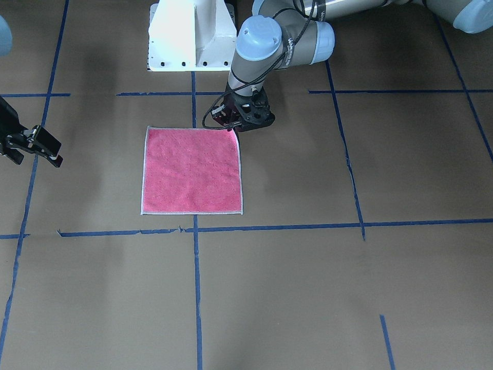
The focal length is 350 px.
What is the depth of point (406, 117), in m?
1.000
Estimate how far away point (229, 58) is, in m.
1.039
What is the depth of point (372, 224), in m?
0.860
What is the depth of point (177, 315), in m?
0.756
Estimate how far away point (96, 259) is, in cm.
80.1
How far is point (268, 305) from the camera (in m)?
0.774
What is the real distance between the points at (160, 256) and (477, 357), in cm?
70.9
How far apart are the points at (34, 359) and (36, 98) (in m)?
0.656
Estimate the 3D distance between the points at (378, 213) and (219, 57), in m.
0.614
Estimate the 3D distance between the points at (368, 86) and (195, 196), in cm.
61.1
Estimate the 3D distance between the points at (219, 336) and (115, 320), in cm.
22.0
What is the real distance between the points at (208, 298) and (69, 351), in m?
0.300
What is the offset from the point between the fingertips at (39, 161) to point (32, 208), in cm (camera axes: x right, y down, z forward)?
-9.1, 10.1, 14.5
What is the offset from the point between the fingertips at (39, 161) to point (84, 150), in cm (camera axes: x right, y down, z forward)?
0.6, -4.5, 21.7
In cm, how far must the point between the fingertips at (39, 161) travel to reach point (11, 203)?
22.3
